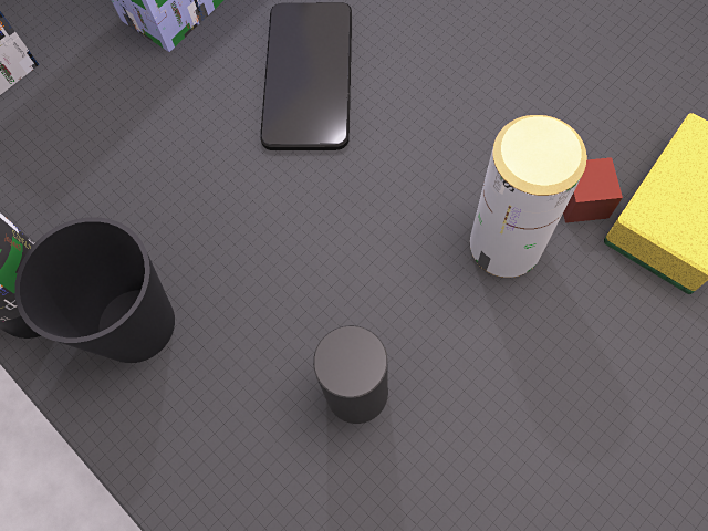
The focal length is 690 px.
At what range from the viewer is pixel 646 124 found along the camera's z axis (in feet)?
1.792

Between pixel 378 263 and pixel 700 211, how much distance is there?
22.8 centimetres

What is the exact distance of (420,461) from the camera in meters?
0.457

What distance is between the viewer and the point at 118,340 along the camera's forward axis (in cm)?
42.3

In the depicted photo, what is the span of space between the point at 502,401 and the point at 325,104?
269 millimetres

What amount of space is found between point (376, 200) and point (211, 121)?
0.504ft

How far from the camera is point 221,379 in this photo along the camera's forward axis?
485 mm

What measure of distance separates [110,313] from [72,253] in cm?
6.8

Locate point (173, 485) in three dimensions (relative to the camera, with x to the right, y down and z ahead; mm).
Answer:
(-119, 145, 459)

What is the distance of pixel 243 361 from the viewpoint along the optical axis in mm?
489

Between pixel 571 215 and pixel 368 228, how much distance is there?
5.90 inches

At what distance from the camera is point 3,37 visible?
55.4 cm

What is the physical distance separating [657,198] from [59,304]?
16.16 inches

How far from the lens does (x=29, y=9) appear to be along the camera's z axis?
621 millimetres

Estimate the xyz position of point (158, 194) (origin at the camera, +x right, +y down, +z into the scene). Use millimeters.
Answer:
(-152, -56, 543)

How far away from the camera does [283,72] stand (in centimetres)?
57.2

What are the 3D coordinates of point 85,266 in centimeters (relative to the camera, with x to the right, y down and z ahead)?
(-17.9, 0.0, 46.6)

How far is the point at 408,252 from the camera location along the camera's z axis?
51.4 cm
